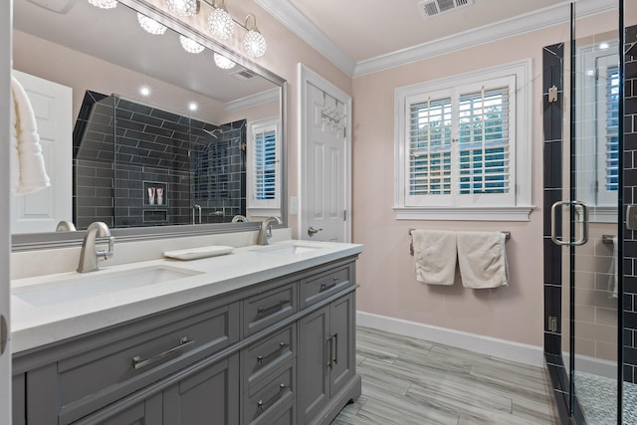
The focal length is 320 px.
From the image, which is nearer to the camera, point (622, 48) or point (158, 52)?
point (622, 48)

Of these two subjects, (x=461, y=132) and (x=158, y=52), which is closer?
(x=158, y=52)

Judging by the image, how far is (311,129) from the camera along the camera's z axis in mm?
2438

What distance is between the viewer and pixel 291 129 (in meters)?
2.26

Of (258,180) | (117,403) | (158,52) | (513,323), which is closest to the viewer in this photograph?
(117,403)

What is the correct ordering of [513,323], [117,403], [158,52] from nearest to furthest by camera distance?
[117,403] → [158,52] → [513,323]

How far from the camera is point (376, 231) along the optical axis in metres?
2.95

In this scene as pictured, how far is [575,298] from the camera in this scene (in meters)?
1.76

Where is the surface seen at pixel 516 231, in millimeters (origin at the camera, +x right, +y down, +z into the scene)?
(1463, 140, 2361)

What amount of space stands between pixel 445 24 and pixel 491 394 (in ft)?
8.31

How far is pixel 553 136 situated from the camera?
2184mm

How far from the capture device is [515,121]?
2332 mm

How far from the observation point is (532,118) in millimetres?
2281

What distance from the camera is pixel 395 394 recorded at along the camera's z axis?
192cm

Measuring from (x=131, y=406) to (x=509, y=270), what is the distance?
8.15 feet

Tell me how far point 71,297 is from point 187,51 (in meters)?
1.23

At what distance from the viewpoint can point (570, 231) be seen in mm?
1788

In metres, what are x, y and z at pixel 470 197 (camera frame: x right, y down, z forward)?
(1.19, -0.12, 2.50)

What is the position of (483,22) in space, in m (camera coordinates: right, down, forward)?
(1.21, -1.40, 2.35)

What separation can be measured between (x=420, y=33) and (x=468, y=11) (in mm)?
364

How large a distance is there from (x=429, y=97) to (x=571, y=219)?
143 centimetres

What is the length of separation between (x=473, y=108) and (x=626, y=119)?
0.90 metres

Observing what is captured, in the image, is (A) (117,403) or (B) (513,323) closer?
(A) (117,403)
